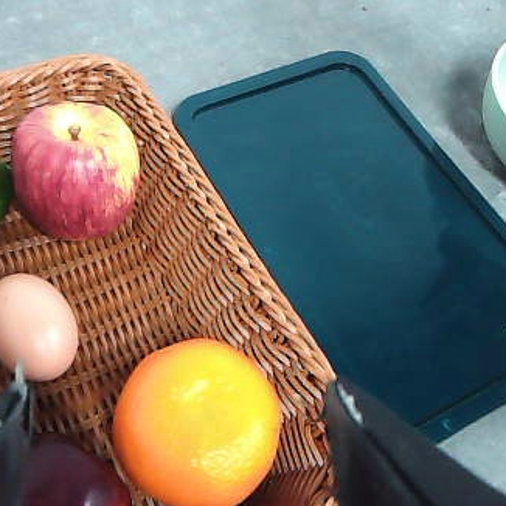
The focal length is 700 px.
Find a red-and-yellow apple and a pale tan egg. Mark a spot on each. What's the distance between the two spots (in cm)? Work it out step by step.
Red-and-yellow apple: pixel (75, 152), depth ≈ 36.3 cm
Pale tan egg: pixel (30, 320), depth ≈ 34.5 cm
Difference in the image plane ≈ 8.6 cm
Depth difference = 36.3 - 34.5 = 1.8 cm
Total distance = √(difference in the image plane² + depth difference²) = √(8.6² + 1.8²) = 8.8 cm
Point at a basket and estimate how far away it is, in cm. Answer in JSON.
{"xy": [177, 273], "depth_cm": 39.9}
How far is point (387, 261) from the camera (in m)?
0.442
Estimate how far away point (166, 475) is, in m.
0.302
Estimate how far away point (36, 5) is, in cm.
54.0
